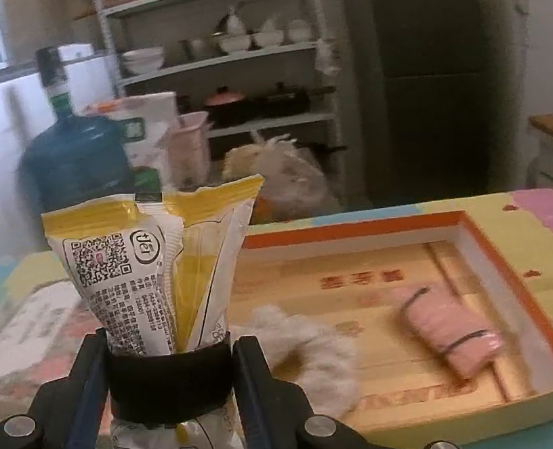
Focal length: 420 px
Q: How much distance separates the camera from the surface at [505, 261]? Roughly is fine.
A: around 0.30 m
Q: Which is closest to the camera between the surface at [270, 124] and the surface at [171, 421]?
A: the surface at [171, 421]
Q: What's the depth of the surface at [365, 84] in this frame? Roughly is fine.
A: around 1.96 m
